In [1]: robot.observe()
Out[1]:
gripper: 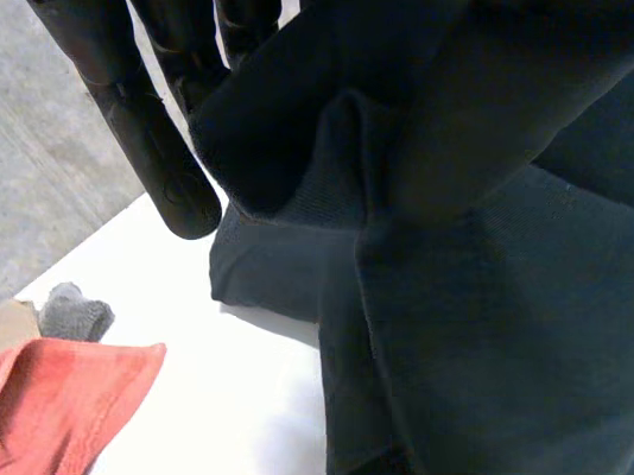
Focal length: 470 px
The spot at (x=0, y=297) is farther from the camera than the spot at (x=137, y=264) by 115mm.
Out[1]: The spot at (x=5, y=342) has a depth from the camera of 342mm.
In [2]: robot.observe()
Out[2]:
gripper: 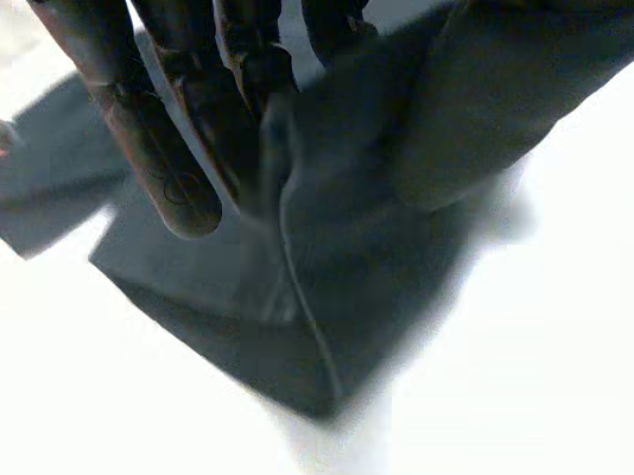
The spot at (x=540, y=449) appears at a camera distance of 174mm.
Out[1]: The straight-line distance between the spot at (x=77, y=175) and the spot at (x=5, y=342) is 346mm.
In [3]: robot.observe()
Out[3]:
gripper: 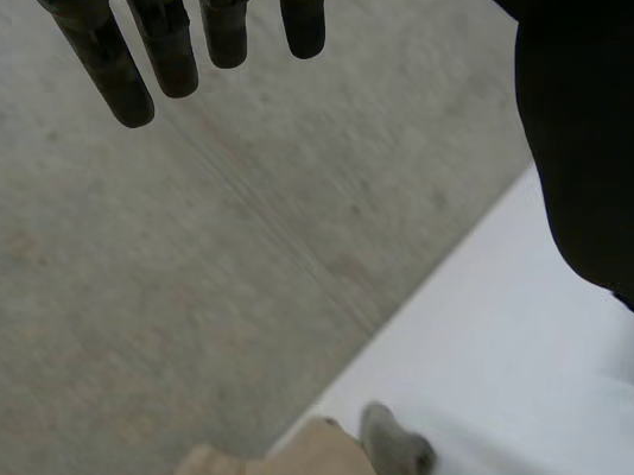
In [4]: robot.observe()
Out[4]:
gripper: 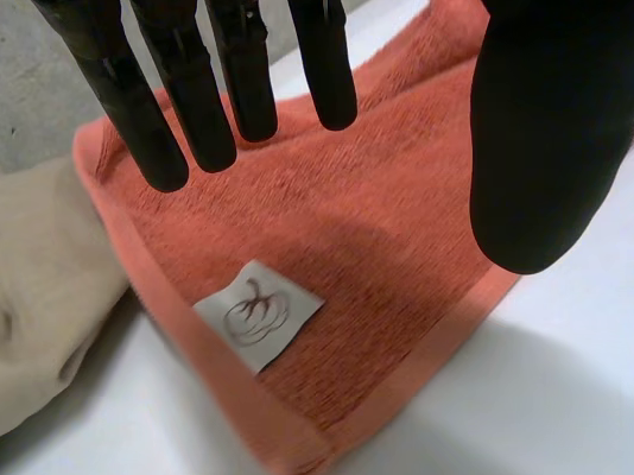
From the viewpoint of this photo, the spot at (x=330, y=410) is 143mm away.
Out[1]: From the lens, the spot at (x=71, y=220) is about 635mm away.
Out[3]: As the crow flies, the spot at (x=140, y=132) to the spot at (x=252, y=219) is 185mm.
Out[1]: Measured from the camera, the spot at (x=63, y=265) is 601mm away.
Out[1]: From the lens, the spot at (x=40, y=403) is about 299mm away.
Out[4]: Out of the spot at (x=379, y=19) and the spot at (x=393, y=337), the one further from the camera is the spot at (x=379, y=19).
